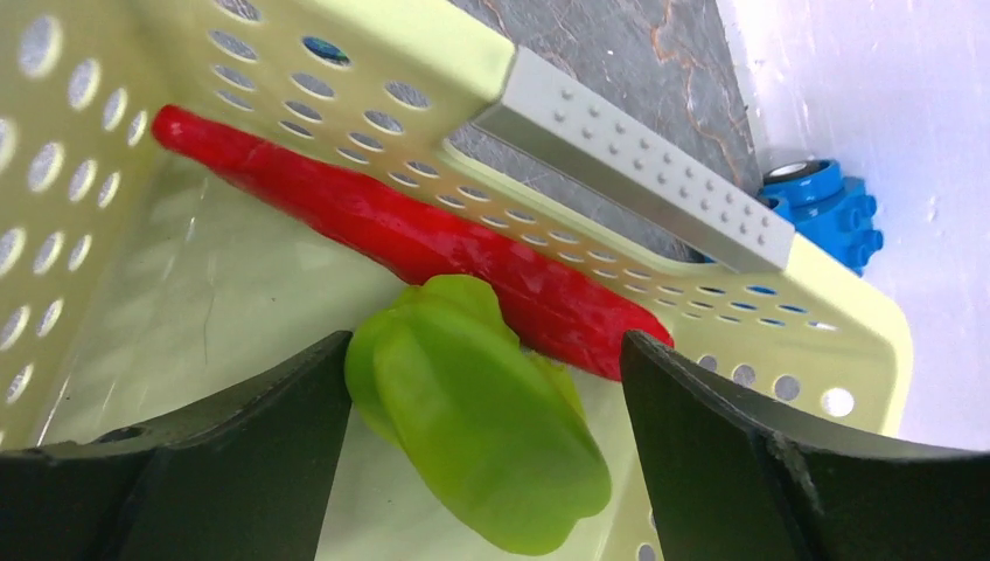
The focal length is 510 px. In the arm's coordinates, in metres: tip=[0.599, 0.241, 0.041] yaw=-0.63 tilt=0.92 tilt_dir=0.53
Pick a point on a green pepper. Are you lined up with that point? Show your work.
Green pepper: at (479, 433)
Spot straight below the gripper: (487, 338)
Error right in the image ~ -0.015 m
Error up in the image ~ -0.017 m
Image right, in the arm's axes = (cos(yaw), sin(yaw)) = (cos(-0.63), sin(-0.63)) = (0.808, -0.589)
Image up, in the arm's axes = (-sin(yaw), cos(yaw)) = (0.589, 0.808)
Move = error right * image right + error up * image up = -0.015 * (0.808, -0.589) + (-0.017) * (0.589, 0.808) = (-0.022, -0.005) m
New position = tip + move = (0.599, 0.241) + (-0.022, -0.005) = (0.577, 0.236) m
Distance to move = sqrt((-0.022)**2 + (-0.005)**2) = 0.023 m
Lined up (within 0.02 m)? 0.023 >= 0.02, so no
